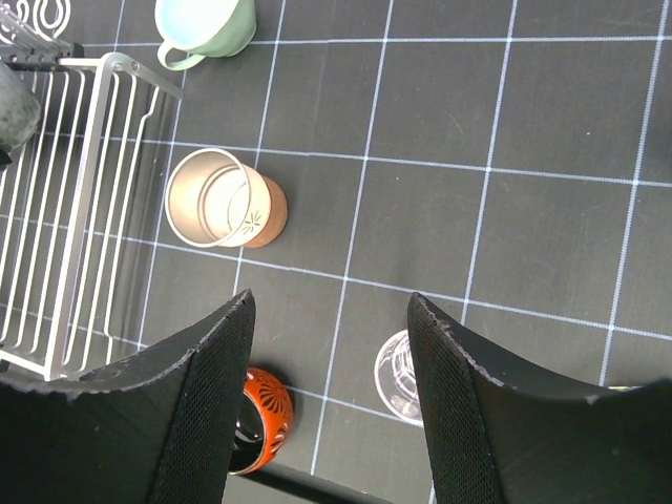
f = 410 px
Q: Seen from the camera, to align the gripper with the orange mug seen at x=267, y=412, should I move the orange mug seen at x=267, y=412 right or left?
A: Right.
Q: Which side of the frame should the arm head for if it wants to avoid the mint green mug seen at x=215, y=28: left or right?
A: Right.
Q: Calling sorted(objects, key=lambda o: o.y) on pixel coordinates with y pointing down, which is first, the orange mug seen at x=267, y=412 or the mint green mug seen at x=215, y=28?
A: The mint green mug.
